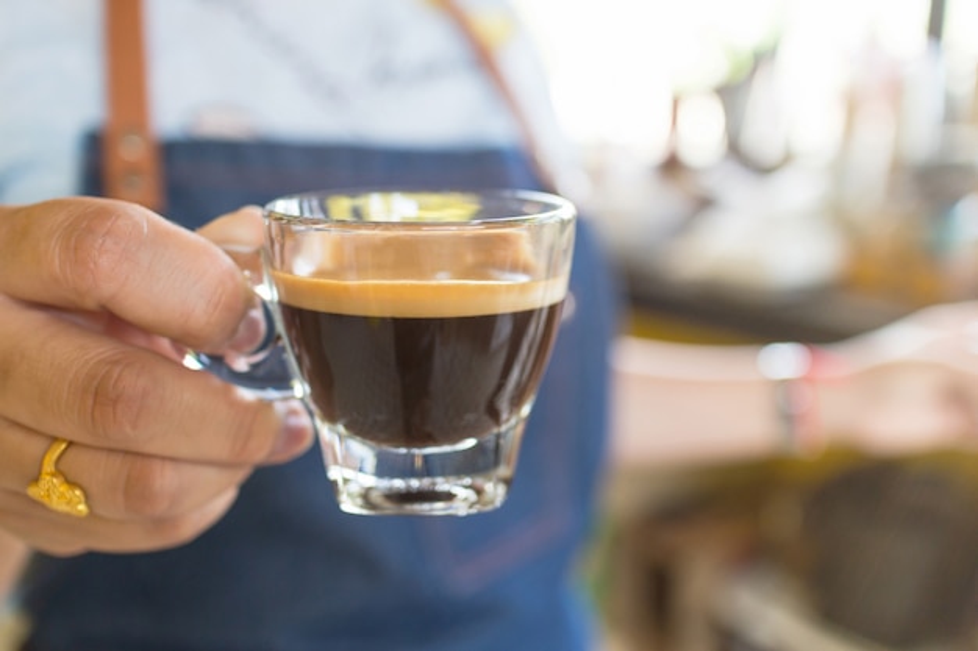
Quick check: width of the glass espresso cup located at <419, 334>? No need to be exact.
Roughly 7 centimetres

What's the real length of the cup base, longest dimension? No need to be exact.
Roughly 4 centimetres

How much does the cup rim measure along its longest side? No need to be exact.
Roughly 7 centimetres

What would a ruler say the dark espresso is, lengthwise? No need to be exact.
Roughly 5 centimetres

